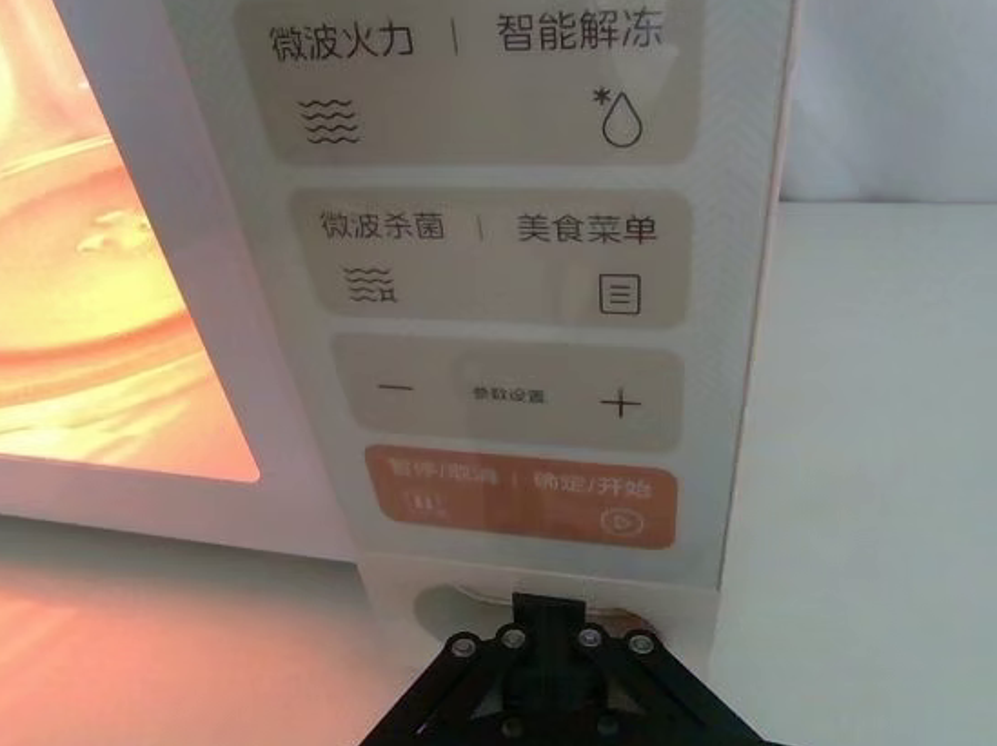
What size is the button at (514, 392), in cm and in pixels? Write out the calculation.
Actual size: about 5.8 cm
Edges: (341, 382), (682, 402)
Size in the image = sqrt((682 - 341)^2 + (402 - 382)^2) = 342 px
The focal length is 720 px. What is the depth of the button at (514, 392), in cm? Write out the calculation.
Distance from the camera = focal length * actual size / size in the image = 720 * 5.8 / 342 = 12.2 cm
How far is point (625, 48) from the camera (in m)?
0.08
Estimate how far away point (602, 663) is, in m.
0.14
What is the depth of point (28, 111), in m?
0.42
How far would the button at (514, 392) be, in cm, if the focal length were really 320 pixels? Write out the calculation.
Distance from the camera = focal length * actual size / size in the image = 320 * 5.8 / 342 = 5.4 cm
